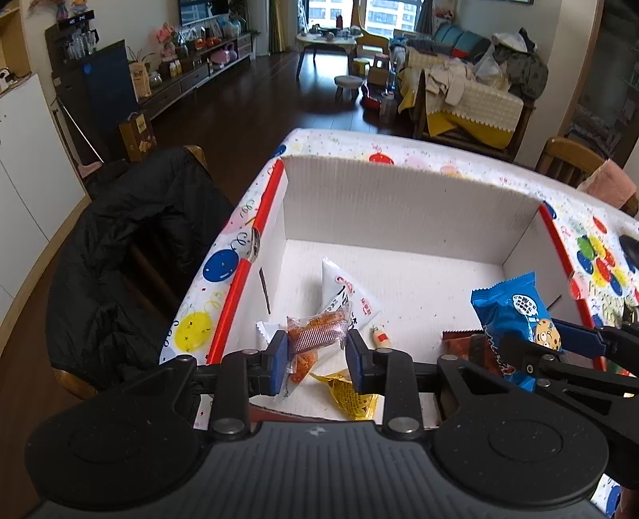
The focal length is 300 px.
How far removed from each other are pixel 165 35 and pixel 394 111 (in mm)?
2245

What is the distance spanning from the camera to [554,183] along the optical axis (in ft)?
1.553

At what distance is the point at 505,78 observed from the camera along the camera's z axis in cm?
138.8

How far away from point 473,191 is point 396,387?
9.71 inches

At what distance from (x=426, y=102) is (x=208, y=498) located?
202.0 centimetres

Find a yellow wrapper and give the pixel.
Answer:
(352, 393)

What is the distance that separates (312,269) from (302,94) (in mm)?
2701

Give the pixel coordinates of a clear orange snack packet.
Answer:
(316, 333)

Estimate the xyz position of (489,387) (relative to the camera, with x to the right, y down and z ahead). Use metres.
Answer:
(0.052, 0.036, 0.073)

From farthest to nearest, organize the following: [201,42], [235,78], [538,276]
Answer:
[235,78] → [201,42] → [538,276]

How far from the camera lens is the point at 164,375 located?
0.265ft

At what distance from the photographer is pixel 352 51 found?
268.6 centimetres

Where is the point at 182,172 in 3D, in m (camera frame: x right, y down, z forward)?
(-0.219, -0.153, 0.440)

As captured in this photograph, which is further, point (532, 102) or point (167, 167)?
point (532, 102)

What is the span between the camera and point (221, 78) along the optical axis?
9.517 feet

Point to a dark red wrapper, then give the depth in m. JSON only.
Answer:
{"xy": [463, 339], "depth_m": 0.237}

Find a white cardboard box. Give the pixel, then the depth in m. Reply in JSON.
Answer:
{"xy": [399, 208], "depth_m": 0.287}

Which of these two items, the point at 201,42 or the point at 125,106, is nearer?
the point at 125,106

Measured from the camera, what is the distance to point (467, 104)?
1514mm

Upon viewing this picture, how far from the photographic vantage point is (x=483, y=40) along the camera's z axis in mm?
1819

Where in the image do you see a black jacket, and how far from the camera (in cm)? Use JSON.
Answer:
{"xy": [120, 256], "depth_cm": 35.3}

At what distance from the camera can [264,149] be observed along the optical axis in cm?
181.9
